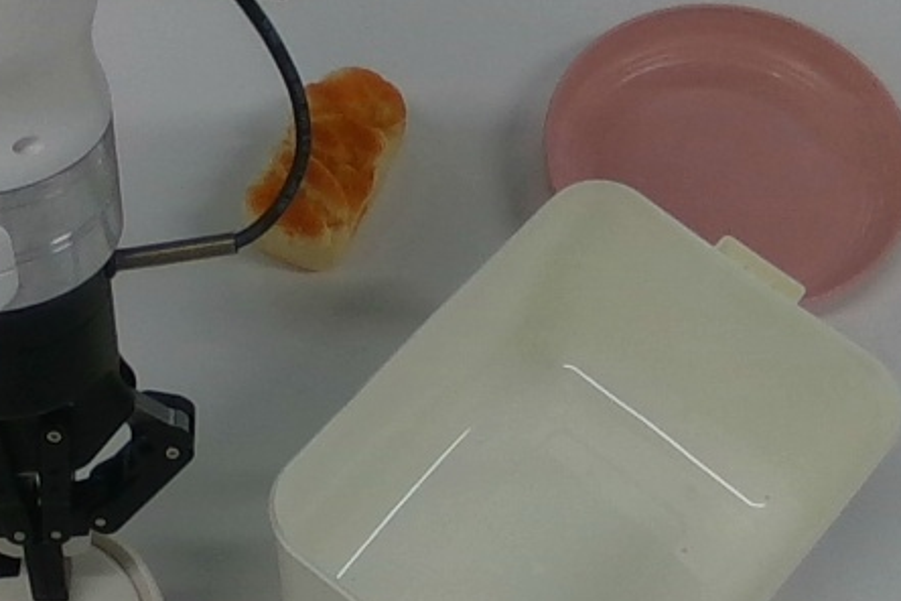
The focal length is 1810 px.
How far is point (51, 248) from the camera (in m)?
0.57
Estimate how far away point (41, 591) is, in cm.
73.3
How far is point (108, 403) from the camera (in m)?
0.66
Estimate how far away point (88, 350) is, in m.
0.62
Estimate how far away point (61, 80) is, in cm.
54.1
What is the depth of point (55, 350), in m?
0.61
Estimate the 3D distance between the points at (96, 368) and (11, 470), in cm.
6.7
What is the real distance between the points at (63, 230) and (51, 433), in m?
0.10
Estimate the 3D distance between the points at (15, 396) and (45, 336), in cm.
2.7
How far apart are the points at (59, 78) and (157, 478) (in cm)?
18.7
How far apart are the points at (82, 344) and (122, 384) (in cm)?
5.1
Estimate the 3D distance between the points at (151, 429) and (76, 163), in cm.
14.0
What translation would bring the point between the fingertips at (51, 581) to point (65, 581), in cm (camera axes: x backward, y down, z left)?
1.4, -0.1, -0.7
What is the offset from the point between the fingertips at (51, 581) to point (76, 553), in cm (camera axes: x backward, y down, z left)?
2.4, -1.3, -1.2
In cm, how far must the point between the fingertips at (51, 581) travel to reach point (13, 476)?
7.8
